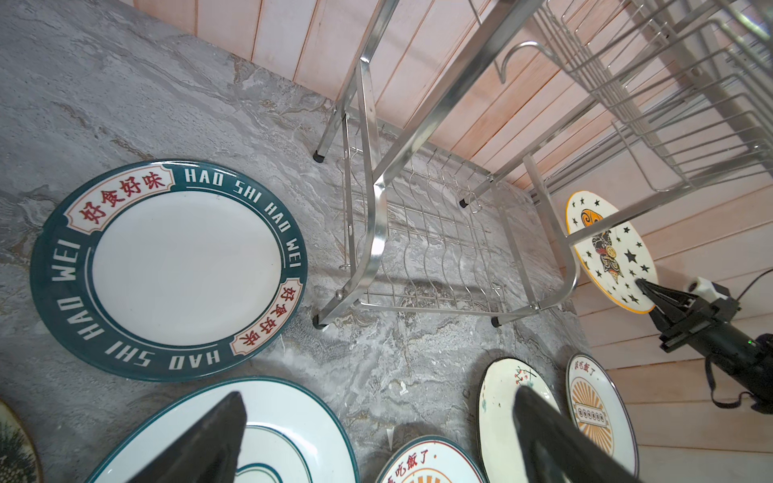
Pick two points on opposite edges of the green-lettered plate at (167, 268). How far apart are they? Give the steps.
Physical size ≈ 19.0 cm
Edges: (168, 160), (168, 381)
Size in pixels = 381 − 160 = 221 px
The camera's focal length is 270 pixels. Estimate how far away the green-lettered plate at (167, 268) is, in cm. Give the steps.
Depth = focal length × physical size / size in pixels = 270 × 19.0 / 221 = 23.2 cm
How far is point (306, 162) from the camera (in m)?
0.38
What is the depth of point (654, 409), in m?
0.54
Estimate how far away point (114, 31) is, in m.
0.32
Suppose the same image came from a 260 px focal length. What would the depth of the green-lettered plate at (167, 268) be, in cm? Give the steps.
Depth = focal length × physical size / size in pixels = 260 × 19.0 / 221 = 22.4 cm
